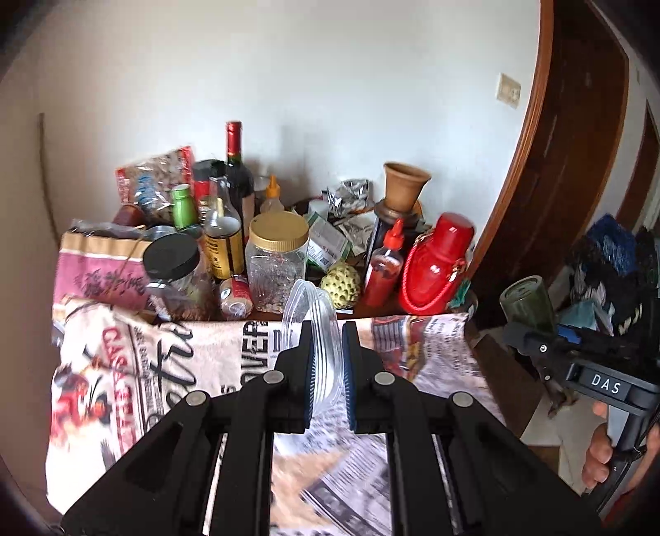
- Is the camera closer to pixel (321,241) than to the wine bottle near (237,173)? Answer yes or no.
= No
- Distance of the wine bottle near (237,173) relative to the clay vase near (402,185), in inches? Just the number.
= 11.1
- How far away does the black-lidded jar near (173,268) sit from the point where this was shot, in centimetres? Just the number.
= 28.2
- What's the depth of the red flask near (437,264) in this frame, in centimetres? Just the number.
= 37.1
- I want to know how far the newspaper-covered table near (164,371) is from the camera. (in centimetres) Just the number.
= 30.1
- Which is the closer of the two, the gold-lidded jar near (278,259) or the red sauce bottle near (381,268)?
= gold-lidded jar
